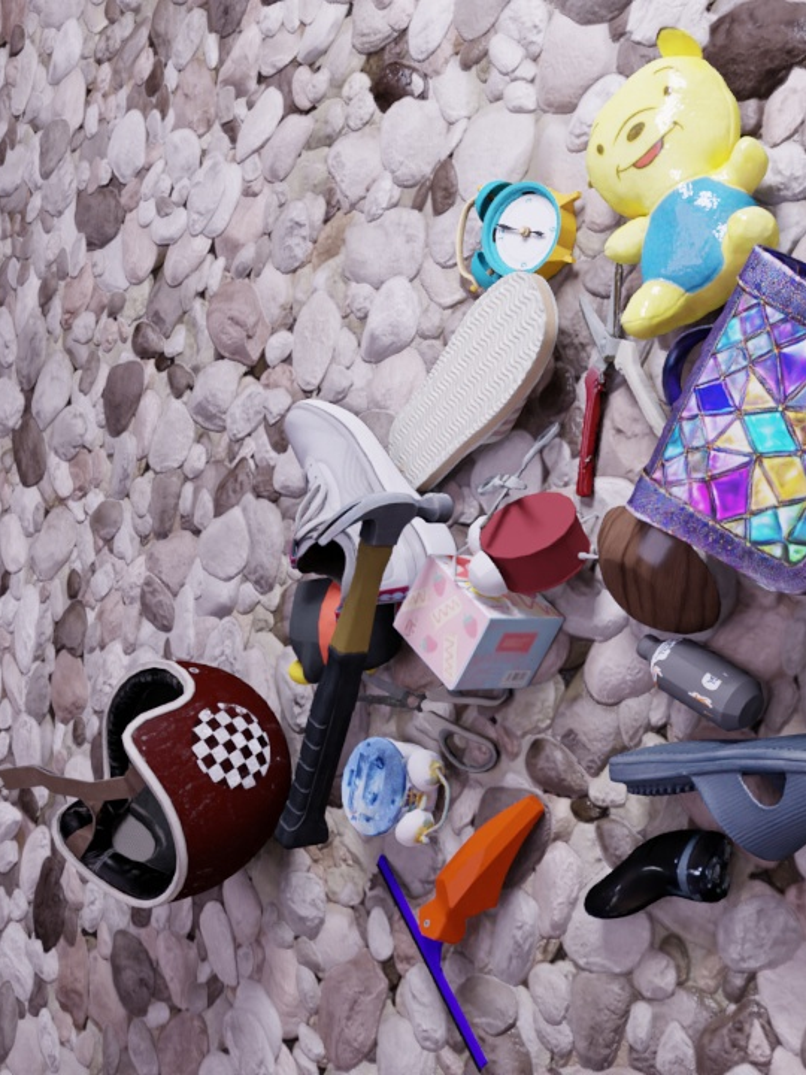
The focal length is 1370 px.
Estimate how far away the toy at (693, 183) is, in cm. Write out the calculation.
Edges: (657, 35), (717, 311)
Physical size parallel to the image plane ≈ 21.9 cm
Size in pixels = √((717 − 657)² + (311 − 35)²) = 282 px
Distance = focal length × physical size ÷ size in pixels = 1370 × 21.9 ÷ 282 = 106.4 cm
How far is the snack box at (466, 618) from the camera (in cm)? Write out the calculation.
Edges: (408, 592), (538, 671)
Physical size parallel to the image plane ≈ 13.0 cm
Size in pixels = √((538 − 408)² + (671 − 592)²) = 152 px
Distance = focal length × physical size ÷ size in pixels = 1370 × 13.0 ÷ 152 = 117.2 cm
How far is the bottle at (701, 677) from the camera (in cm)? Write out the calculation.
Edges: (639, 640), (763, 718)
Physical size parallel to the image plane ≈ 11.1 cm
Size in pixels = √((763 − 639)² + (718 − 640)²) = 146 px
Distance = focal length × physical size ÷ size in pixels = 1370 × 11.1 ÷ 146 = 104.2 cm
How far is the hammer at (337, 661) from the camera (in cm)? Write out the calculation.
Edges: (411, 493), (277, 840)
Physical size parallel to the image plane ≈ 31.2 cm
Size in pixels = √((411 − 277)² + (840 − 493)²) = 372 px
Distance = focal length × physical size ÷ size in pixels = 1370 × 31.2 ÷ 372 = 114.9 cm
